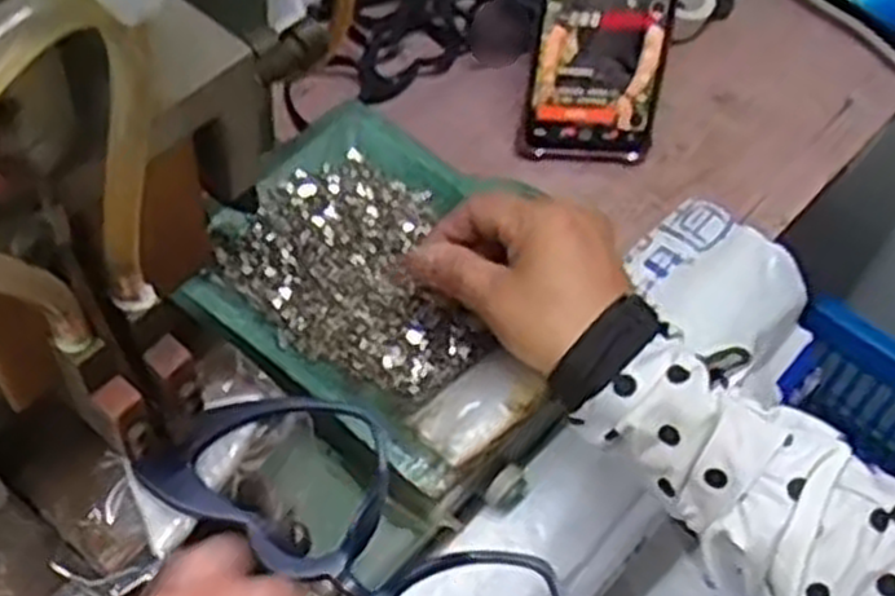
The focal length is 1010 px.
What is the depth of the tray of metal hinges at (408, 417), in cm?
48.6
